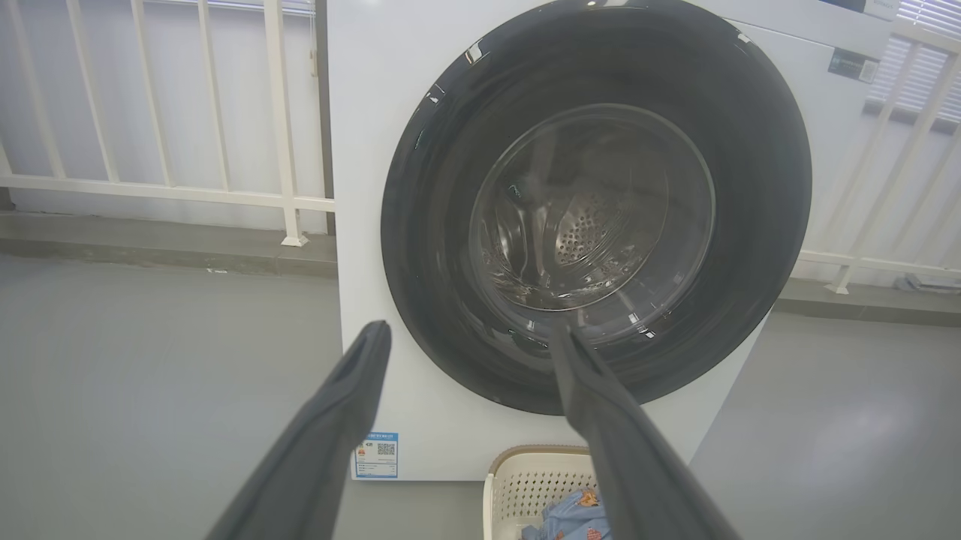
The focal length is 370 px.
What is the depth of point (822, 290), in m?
1.554
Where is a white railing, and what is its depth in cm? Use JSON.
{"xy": [151, 188], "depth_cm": 124.2}
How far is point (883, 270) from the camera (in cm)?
158.0
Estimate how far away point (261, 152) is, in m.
1.249
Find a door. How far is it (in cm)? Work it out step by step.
Pixel: (435, 247)
Edges: (382, 207), (808, 207)
Size in the image = 808 - 382 = 426 px
True size ≈ 47.3 cm
Depth = focal length * true size / size in the image = 370 * 47.3 / 426 = 41.1 cm
